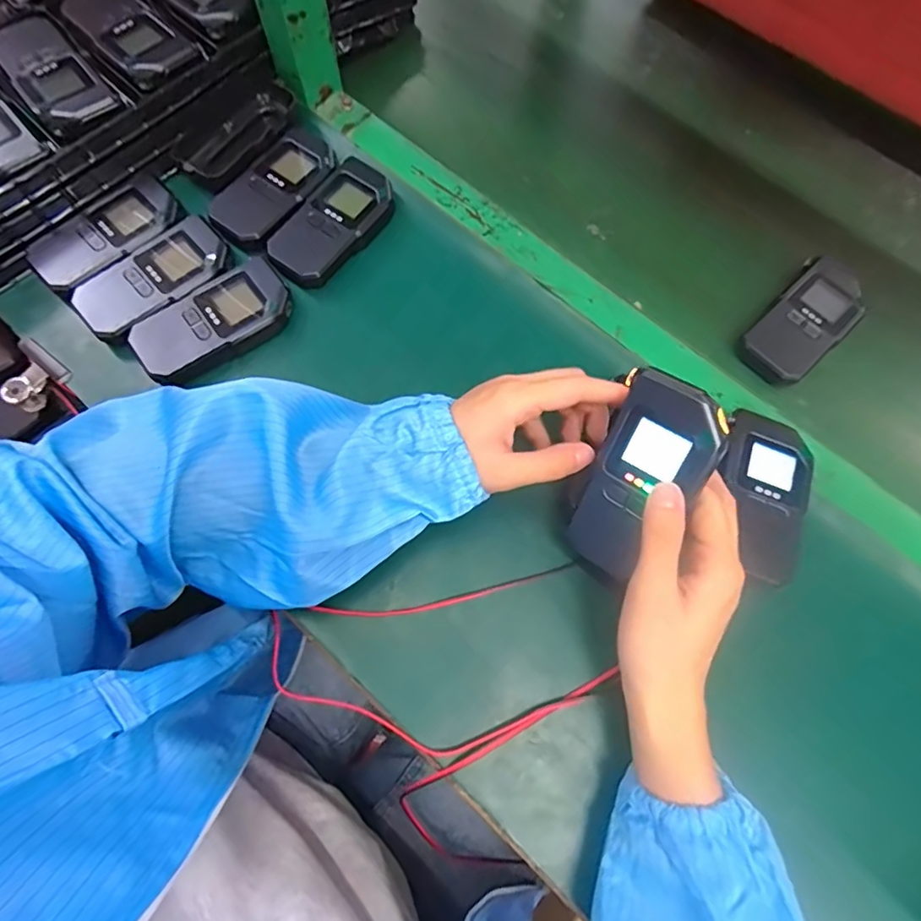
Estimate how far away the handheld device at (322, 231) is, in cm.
43.2
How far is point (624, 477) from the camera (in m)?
0.303
